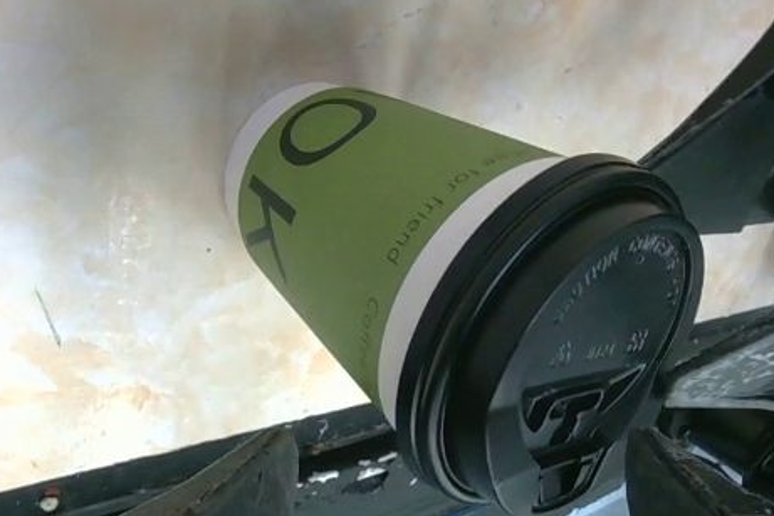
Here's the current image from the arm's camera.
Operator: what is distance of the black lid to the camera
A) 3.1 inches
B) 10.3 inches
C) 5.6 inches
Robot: C)
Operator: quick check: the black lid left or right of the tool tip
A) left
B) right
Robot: B)
